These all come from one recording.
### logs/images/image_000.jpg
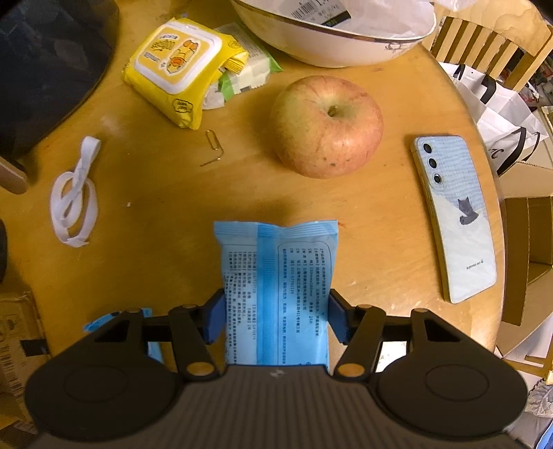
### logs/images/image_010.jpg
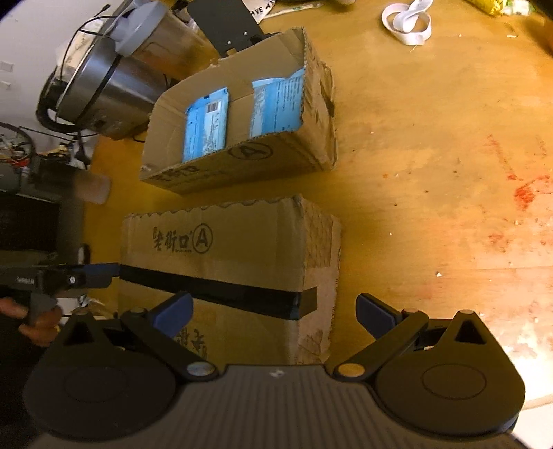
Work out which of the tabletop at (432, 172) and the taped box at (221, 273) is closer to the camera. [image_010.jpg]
The taped box
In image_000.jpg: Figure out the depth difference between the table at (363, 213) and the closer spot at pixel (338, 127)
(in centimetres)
About 6.5 centimeters
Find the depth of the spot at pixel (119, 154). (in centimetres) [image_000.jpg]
About 20.5 centimeters
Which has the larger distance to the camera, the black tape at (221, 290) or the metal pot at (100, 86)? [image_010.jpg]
The metal pot
